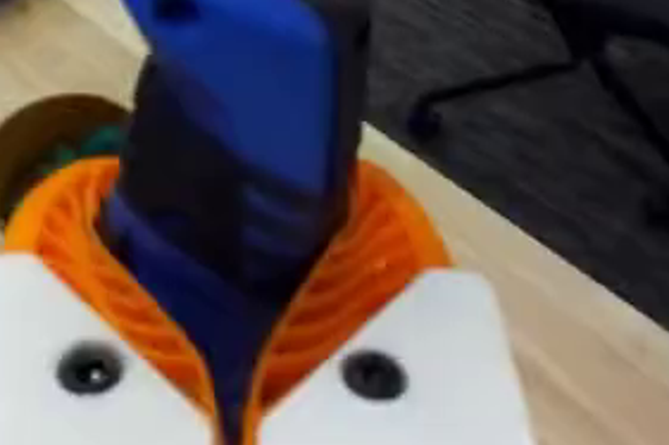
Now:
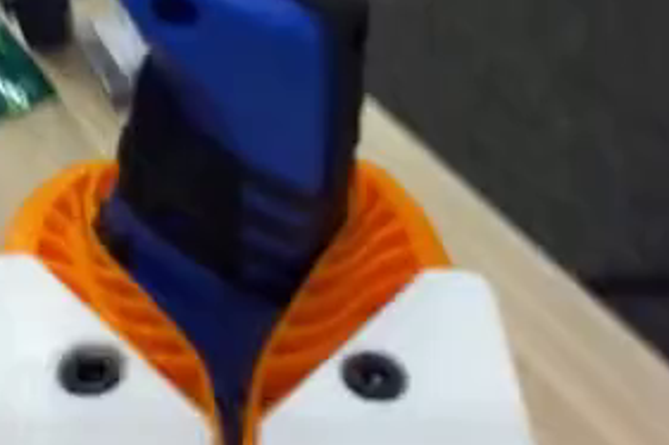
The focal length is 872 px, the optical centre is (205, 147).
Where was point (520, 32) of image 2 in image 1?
out of view
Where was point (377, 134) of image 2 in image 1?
hidden
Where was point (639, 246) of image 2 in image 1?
[478, 51]
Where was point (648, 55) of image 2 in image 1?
out of view
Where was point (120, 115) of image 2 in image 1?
out of view
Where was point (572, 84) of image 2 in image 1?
out of view
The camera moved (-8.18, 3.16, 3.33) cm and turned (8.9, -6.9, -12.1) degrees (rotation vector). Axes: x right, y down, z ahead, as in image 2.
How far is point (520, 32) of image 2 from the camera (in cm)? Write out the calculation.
In image 1: out of view, so can't triangulate
Depth: about 277.7 cm
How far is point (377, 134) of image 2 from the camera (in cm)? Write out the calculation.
In image 1: hidden, so can't triangulate
Depth: about 91.7 cm
